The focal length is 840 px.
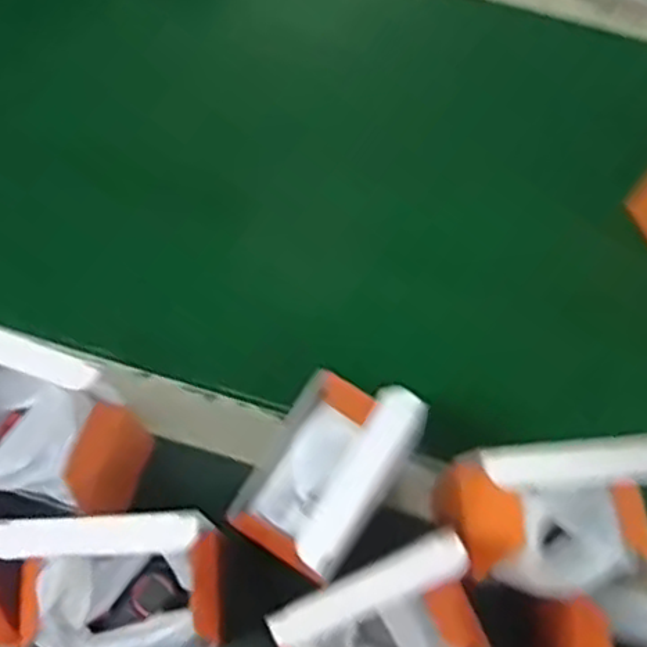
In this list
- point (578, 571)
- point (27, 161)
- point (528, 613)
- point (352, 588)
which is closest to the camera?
point (352, 588)

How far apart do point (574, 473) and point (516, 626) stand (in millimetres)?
162

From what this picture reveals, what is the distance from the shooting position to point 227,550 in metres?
0.552

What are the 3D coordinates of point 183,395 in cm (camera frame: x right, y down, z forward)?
(-9.7, 4.9, 58.3)

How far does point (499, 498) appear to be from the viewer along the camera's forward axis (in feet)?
1.450

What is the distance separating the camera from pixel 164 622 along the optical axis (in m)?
0.434

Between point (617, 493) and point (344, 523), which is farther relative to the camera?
point (617, 493)

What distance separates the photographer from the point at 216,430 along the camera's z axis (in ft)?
1.912

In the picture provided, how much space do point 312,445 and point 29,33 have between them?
2.094ft

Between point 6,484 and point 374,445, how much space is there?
0.186 m

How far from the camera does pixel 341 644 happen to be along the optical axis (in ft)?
1.340

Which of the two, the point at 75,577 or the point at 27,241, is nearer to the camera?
the point at 75,577

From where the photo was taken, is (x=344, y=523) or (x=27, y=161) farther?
(x=27, y=161)

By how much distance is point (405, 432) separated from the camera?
405mm

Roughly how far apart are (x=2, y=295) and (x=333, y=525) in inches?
30.32

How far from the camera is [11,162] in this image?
949 mm

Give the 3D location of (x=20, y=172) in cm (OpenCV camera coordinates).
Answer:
(-35.1, -17.5, 96.5)

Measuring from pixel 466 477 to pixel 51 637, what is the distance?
22.5 centimetres

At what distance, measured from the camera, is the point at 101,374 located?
42.1cm

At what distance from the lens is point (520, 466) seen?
40.5 centimetres

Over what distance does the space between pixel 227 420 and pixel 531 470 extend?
0.242 m

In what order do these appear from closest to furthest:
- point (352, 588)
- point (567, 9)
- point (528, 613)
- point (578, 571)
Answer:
point (352, 588) < point (578, 571) < point (528, 613) < point (567, 9)

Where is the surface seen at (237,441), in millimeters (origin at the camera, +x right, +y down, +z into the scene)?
(-59, 81, 583)
